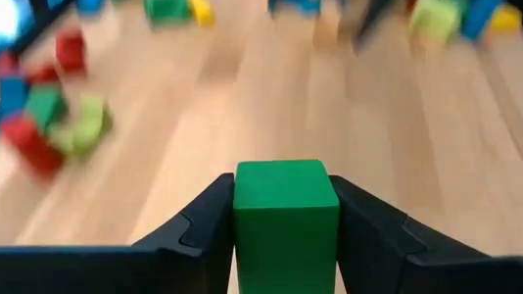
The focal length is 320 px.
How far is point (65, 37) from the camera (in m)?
0.40
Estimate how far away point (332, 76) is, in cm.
40.9
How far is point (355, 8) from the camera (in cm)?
51.6
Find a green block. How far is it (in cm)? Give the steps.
Position in the image: (285, 203)
Endpoints: (235, 235), (336, 235)
Span in pixels = 336 − 235 = 101 px
True span ≈ 2.8 cm
Depth = focal length × true span ÷ span in pixels = 320 × 2.8 ÷ 101 = 8.9 cm
